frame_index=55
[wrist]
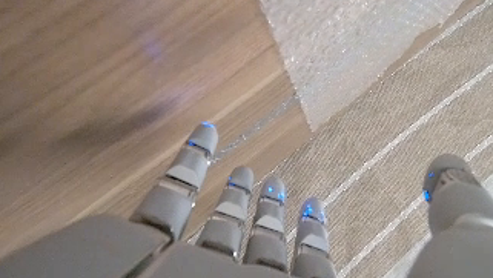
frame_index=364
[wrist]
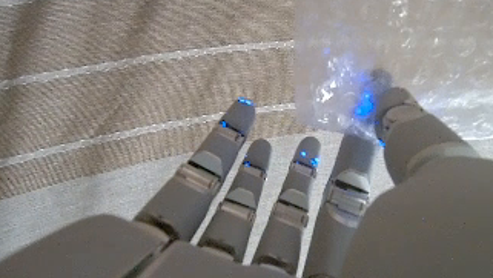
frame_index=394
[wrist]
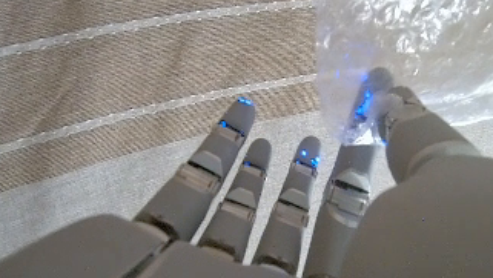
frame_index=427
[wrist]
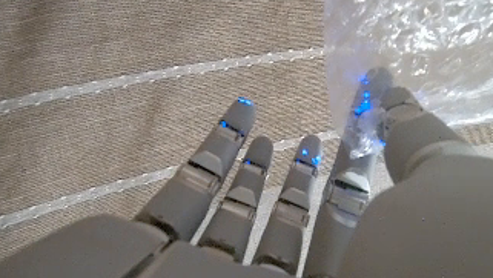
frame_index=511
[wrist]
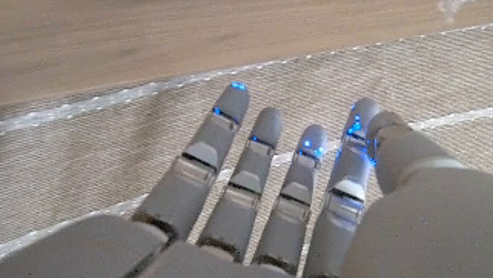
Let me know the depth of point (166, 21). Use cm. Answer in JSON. {"value_cm": 26.0}
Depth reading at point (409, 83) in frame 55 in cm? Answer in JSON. {"value_cm": 65.1}
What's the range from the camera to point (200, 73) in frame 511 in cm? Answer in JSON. {"value_cm": 39.6}
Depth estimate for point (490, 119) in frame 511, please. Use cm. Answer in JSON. {"value_cm": 42.2}
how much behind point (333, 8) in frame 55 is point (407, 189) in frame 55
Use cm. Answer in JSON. {"value_cm": 35.6}
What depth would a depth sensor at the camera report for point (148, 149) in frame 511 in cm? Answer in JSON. {"value_cm": 40.1}
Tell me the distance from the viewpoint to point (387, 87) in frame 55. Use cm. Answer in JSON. {"value_cm": 64.9}
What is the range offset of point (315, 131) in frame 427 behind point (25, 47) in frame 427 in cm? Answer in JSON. {"value_cm": 6.9}
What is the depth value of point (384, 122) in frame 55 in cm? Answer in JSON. {"value_cm": 63.2}
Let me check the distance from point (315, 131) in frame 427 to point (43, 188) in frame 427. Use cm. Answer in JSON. {"value_cm": 33.6}
